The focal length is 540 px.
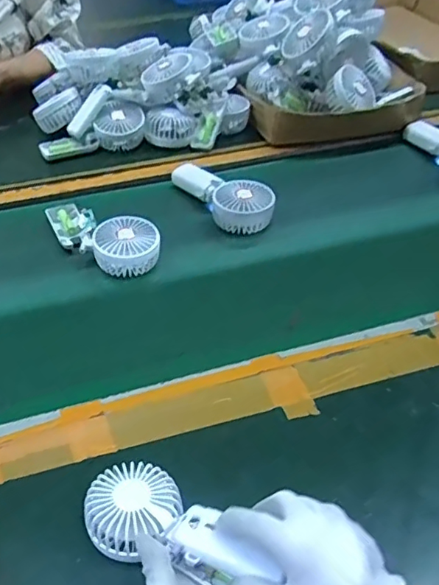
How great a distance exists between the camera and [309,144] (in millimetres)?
1021

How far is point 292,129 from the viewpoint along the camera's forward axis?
99.7cm

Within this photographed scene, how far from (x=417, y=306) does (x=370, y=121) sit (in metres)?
0.40

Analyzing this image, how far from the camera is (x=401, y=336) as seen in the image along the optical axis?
682 mm

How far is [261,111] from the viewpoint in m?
1.01

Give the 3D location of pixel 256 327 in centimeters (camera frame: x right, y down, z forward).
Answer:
(4.7, 4.9, 72.0)

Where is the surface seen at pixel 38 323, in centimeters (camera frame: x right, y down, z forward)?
(-23.7, 4.2, 69.9)

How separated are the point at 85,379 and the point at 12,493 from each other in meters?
0.24

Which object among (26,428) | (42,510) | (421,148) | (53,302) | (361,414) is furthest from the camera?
(421,148)

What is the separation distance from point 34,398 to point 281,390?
12.77 inches

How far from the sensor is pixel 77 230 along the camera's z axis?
31.04 inches

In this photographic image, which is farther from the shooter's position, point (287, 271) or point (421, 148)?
point (421, 148)

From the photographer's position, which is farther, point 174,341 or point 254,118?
point 254,118

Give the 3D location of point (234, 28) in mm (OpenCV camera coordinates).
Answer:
(20, -451, 1079)

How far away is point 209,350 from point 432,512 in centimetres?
33.7

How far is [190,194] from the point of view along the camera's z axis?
889mm

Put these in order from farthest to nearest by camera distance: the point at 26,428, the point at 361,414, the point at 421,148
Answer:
the point at 421,148
the point at 361,414
the point at 26,428

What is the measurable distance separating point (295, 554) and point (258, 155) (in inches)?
30.42

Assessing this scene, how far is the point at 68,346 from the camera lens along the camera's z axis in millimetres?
709

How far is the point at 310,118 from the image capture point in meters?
0.99

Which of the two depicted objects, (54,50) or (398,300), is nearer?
(398,300)

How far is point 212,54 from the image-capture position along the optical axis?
107.2cm

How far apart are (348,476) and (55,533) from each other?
0.961 feet
